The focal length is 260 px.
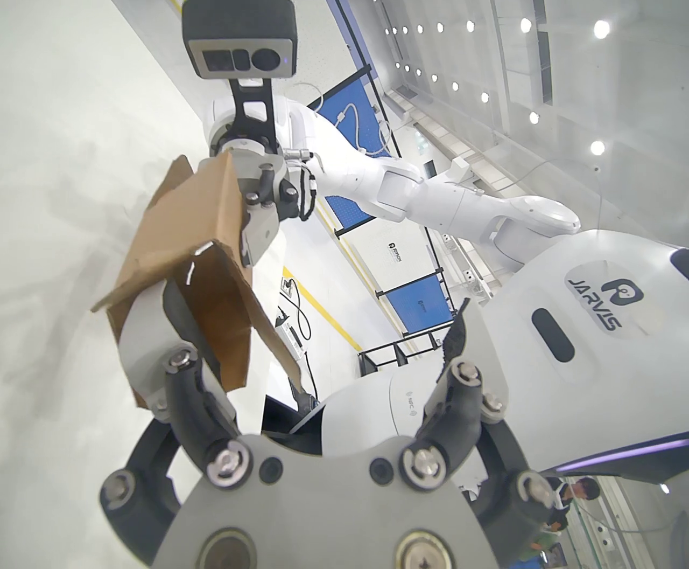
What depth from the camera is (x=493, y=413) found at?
0.08 m

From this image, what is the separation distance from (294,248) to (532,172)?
458.0 cm

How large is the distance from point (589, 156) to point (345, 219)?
350.0cm

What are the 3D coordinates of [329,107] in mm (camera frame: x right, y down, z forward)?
(1, -1812, 2518)

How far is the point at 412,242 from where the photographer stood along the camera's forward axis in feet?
12.15

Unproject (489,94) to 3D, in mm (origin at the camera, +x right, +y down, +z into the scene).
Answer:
(2858, -3458, 4338)

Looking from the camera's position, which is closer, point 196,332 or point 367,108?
point 196,332

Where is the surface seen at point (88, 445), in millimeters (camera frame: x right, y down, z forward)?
(-196, 128, 193)

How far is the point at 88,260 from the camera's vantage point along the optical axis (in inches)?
9.69

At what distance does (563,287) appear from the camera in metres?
0.29

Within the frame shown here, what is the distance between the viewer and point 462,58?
4.39m

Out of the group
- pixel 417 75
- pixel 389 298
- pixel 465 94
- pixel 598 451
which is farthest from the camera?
pixel 417 75

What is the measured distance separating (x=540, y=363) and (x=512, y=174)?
19.020ft

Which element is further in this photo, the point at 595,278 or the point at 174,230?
the point at 595,278

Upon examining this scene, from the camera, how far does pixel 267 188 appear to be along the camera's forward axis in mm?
182

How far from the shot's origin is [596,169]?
3.26 m

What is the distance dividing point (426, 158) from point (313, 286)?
485.2cm

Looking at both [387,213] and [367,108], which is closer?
[387,213]

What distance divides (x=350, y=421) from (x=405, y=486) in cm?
47.3

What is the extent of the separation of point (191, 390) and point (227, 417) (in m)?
0.01

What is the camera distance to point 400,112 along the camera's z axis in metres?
5.62

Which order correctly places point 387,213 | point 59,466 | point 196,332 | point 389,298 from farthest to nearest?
point 389,298
point 387,213
point 59,466
point 196,332

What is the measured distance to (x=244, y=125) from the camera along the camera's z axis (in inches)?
9.16
